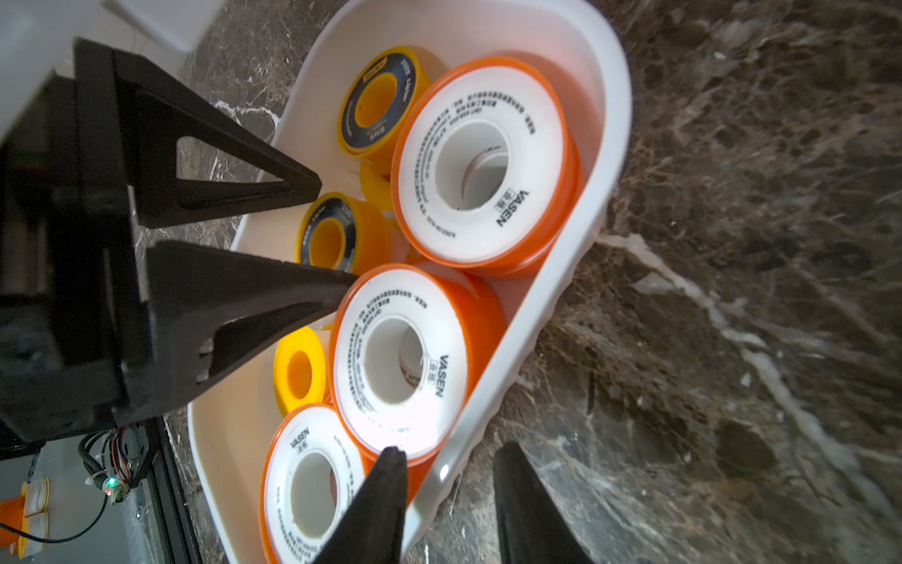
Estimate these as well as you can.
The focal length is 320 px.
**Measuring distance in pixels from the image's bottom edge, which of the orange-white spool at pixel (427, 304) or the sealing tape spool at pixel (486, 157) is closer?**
The orange-white spool

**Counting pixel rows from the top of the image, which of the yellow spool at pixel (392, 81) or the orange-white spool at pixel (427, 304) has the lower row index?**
The yellow spool

